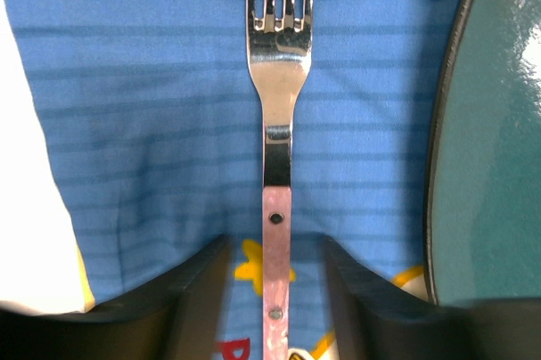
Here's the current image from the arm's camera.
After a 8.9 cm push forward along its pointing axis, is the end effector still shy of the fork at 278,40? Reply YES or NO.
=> NO
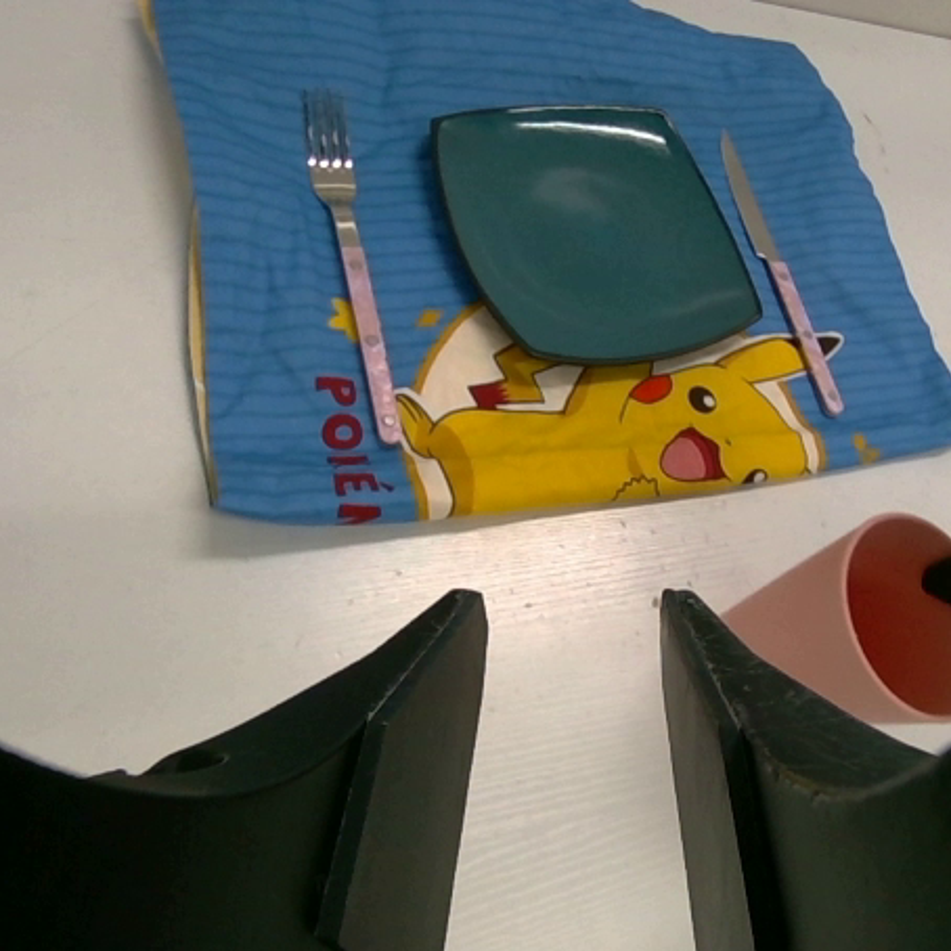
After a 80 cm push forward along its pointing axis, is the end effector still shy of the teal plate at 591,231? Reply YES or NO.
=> NO
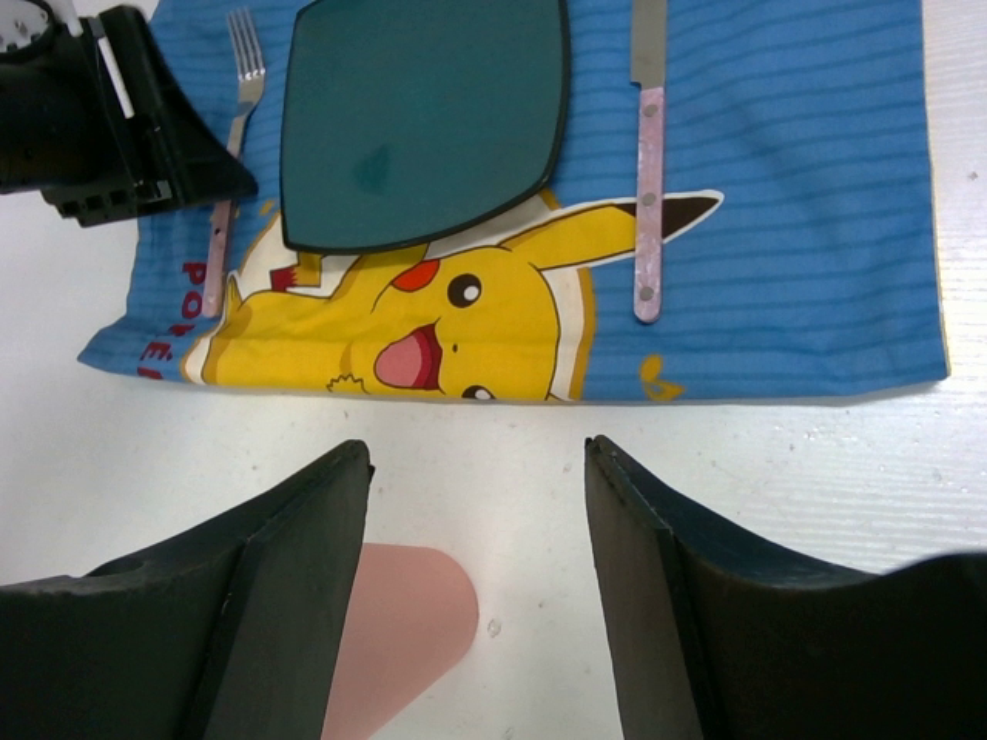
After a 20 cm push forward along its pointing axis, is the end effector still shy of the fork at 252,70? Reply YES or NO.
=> YES
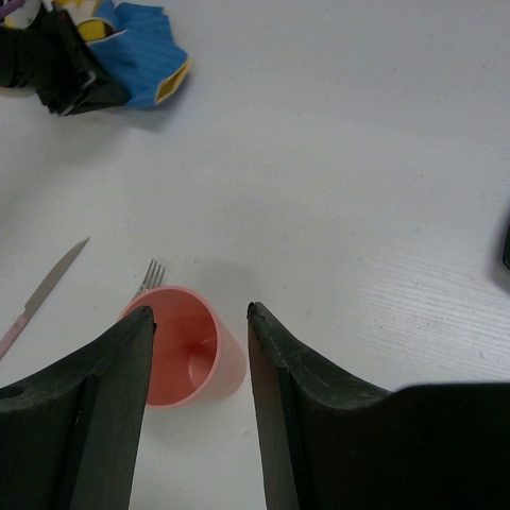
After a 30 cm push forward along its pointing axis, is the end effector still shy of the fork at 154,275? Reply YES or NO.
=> NO
